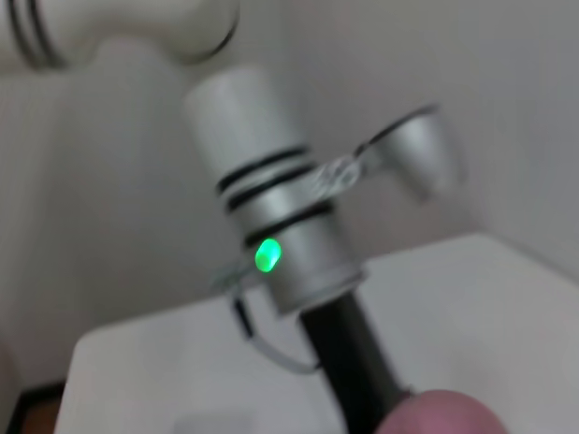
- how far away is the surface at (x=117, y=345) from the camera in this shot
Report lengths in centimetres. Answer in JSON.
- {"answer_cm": 71.3}
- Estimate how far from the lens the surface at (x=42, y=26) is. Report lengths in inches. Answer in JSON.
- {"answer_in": 13.9}
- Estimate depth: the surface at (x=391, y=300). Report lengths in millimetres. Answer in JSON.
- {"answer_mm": 712}
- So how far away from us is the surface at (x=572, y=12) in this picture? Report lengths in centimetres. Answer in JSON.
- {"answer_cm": 57.1}
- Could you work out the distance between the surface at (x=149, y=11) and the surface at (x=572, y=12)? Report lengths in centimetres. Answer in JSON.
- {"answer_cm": 44.3}
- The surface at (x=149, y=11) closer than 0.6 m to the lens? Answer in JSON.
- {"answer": true}
